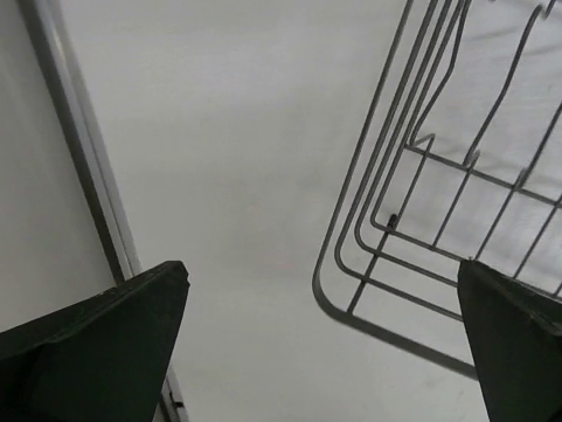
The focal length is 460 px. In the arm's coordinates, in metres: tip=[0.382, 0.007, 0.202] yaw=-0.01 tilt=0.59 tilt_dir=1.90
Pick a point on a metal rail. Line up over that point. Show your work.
Metal rail: pixel (81, 165)
Going straight down, the gripper lands at: (387, 153)
Gap right in the picture ≈ -0.285 m
Gap up in the picture ≈ -0.027 m
Picture right, in the arm's axes = (cos(yaw), sin(yaw)) = (cos(-0.01), sin(-0.01)) = (1.000, -0.010)
Picture up, in the arm's axes = (-sin(yaw), cos(yaw)) = (0.010, 1.000)
Move = gap right × picture right + gap up × picture up = -0.285 × (1.000, -0.010) + (-0.027) × (0.010, 1.000) = (-0.285, -0.024) m
Target = tip + move = (0.382, 0.007) + (-0.285, -0.024) = (0.097, -0.017) m
Distance to move = √((-0.285)² + (-0.024)²) = 0.286 m
Lined up before the move (within 0.02 m)? 0.286 ≥ 0.02, so no
